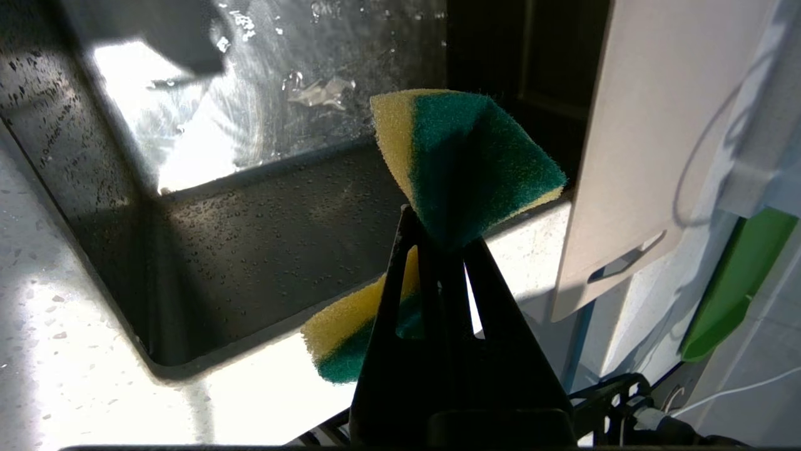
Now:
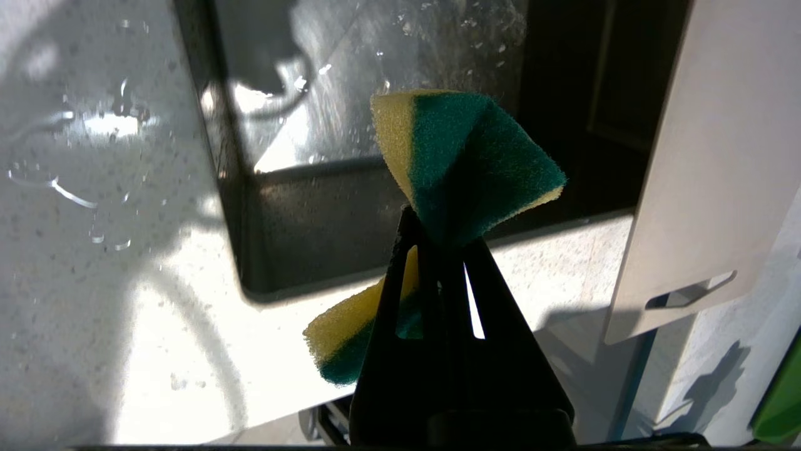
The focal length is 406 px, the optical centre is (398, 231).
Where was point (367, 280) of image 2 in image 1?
[300, 325]
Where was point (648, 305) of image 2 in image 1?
[590, 279]
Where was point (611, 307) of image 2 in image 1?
[555, 289]
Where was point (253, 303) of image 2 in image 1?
[170, 381]
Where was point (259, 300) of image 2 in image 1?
[175, 377]
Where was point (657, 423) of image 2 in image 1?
[602, 373]
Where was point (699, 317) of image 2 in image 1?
[635, 277]
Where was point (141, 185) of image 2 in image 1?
out of view
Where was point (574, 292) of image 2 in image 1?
[520, 284]
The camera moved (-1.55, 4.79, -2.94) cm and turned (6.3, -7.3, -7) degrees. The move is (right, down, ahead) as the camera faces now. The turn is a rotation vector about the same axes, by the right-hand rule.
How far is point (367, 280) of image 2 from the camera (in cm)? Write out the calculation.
In image 1: (300, 325)
Lens distortion: small
Corrected for the turn = (300, 325) rotated by (-6.3, 7.3, 7) degrees = (338, 361)
Disparity in y = 361 - 280 = 81 px
Pixels from centre = 361 - 231 = 130 px
Depth = (focal length × move down - pixels from centre × move ahead) / disparity = (406 × 4.79 - 130 × (-2.94)) / 81 = (1944.74 - (-382.2)) / 81 = 2326.94 / 81 = 28.7 cm
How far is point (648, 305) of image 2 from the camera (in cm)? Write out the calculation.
In image 1: (590, 279)
Lens distortion: small
Corrected for the turn = (590, 279) rotated by (-6.3, 7.3, 7) degrees = (652, 359)
Disparity in y = 359 - 305 = 54 px
Pixels from centre = 359 - 231 = 128 px
Depth = (focal length × move down - pixels from centre × move ahead) / disparity = (406 × 4.79 - 128 × (-2.94)) / 54 = (1944.74 - (-376.32)) / 54 = 2321.06 / 54 = 43.0 cm
